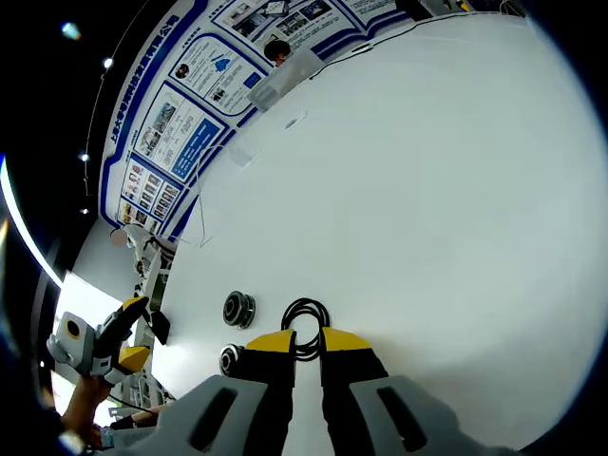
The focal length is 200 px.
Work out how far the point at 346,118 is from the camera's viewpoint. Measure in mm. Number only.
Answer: 283
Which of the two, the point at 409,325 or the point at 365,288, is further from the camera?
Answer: point at 365,288
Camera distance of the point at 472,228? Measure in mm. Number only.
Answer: 100
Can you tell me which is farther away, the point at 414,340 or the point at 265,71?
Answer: point at 265,71
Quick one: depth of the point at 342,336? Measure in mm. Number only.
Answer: 97
